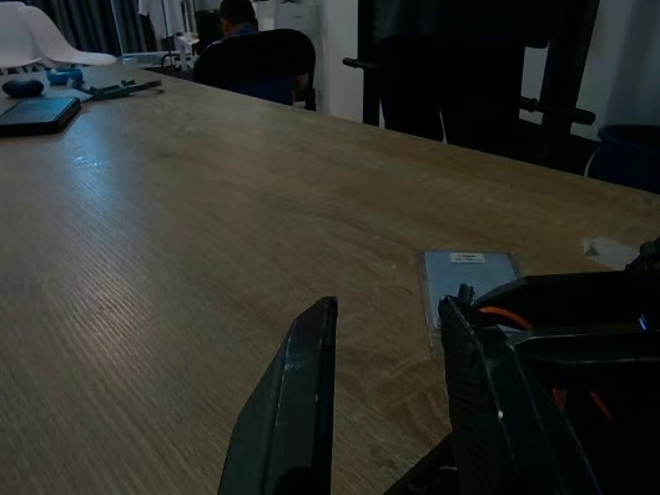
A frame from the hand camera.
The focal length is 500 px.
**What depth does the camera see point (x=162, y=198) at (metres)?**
Its depth is about 0.436 metres.

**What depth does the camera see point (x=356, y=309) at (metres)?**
Its depth is about 0.285 metres.

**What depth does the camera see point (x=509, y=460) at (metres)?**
Its depth is about 0.065 metres.

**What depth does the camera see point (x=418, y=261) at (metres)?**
Its depth is about 0.336 metres.

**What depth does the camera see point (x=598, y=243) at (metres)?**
Its depth is about 0.357 metres.

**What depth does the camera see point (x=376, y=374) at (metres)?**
Its depth is about 0.237 metres.

